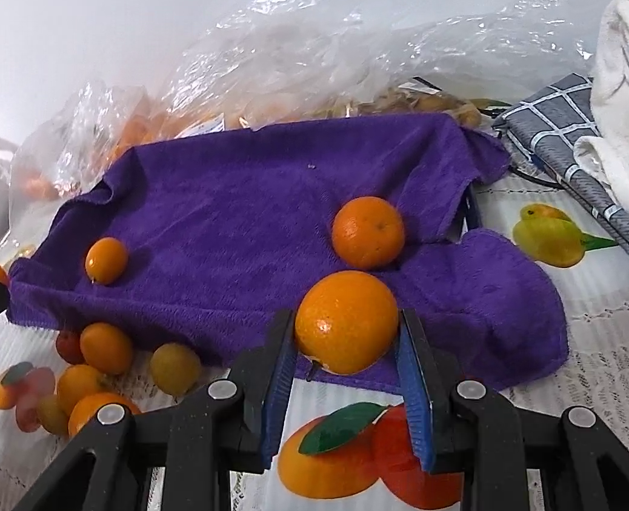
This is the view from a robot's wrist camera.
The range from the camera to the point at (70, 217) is 0.285 meters.
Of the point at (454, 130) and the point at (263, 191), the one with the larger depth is the point at (263, 191).
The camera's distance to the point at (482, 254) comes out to 0.165 meters.
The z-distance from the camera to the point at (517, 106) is 0.266 meters.
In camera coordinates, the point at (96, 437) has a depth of 0.062 meters.
